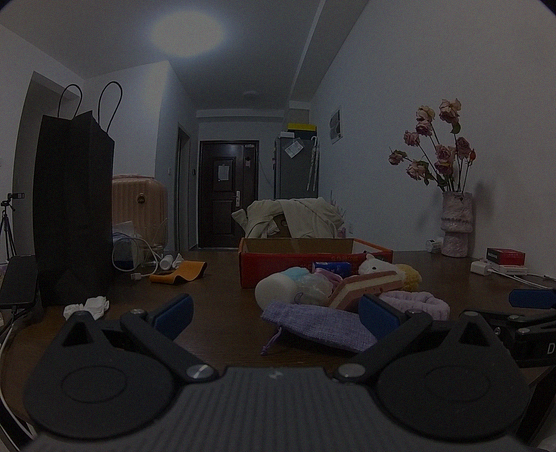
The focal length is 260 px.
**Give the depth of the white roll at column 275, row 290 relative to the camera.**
~373 millimeters.

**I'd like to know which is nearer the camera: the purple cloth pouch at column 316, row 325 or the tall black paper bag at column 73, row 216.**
The purple cloth pouch.

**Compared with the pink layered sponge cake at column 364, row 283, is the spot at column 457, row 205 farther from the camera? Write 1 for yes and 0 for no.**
1

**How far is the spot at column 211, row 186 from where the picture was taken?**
~4901 millimeters.

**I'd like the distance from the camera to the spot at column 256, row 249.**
~719 millimeters.

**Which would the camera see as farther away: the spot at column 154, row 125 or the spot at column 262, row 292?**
The spot at column 154, row 125.

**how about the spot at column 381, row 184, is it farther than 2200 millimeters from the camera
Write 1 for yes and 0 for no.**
0

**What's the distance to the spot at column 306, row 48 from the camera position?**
~2268 millimeters.

